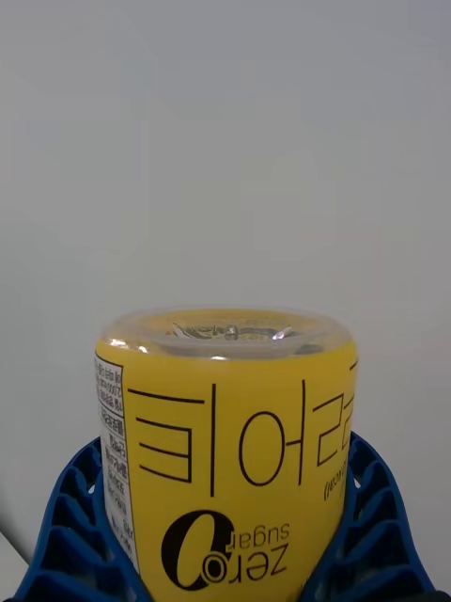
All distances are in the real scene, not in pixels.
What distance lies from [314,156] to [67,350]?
0.333 meters

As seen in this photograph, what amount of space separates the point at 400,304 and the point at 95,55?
37.1 cm

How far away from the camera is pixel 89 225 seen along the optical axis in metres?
0.384

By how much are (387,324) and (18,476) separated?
19.70 inches

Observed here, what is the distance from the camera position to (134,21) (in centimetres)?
34.5

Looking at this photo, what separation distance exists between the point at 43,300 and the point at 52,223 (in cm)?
8.7

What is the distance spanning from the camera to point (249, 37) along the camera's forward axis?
32.3 cm

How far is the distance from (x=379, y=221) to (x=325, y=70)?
13.7cm

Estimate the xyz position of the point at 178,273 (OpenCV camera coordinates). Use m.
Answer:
(-0.044, -0.031, 0.373)

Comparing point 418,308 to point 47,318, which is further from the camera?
point 47,318

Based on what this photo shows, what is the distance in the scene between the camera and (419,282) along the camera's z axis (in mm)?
320

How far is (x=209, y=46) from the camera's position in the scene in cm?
33.3

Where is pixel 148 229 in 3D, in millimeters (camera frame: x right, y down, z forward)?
(-73, -75, 372)

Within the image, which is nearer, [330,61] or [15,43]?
[330,61]

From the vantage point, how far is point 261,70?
12.79 inches

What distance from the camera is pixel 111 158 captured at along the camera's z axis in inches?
14.48

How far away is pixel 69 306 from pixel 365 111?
0.349m

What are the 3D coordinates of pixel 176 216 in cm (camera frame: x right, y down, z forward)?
(-4.5, -8.5, 36.4)

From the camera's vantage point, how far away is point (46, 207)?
39.1 centimetres

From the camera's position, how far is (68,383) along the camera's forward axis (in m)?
0.434
